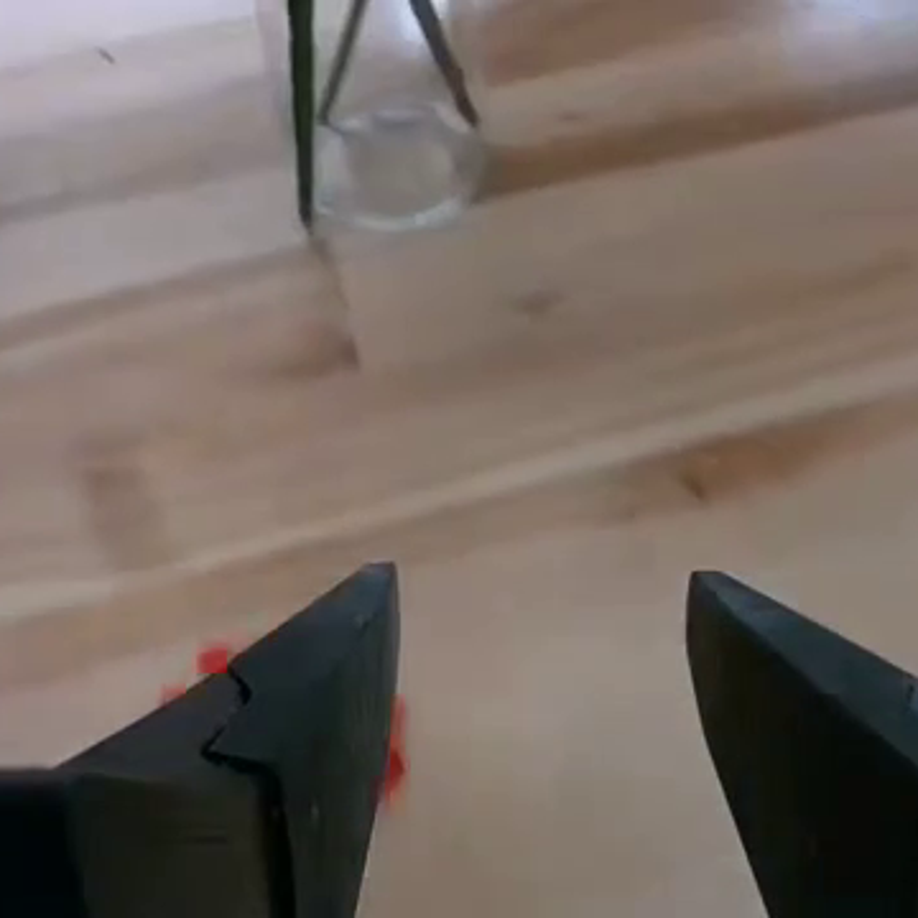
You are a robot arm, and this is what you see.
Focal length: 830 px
How much more forward travel do the fingers need to be level with the vase located at (373,62) (meters)?
Answer:
0.193 m.
Up or down, in the image from the gripper's camera, to point the fingers at the vase located at (373,62)?
Answer:
Up.
In which lateral direction, left or right, does the vase located at (373,62) sit relative to the gripper?
Answer:
Left.
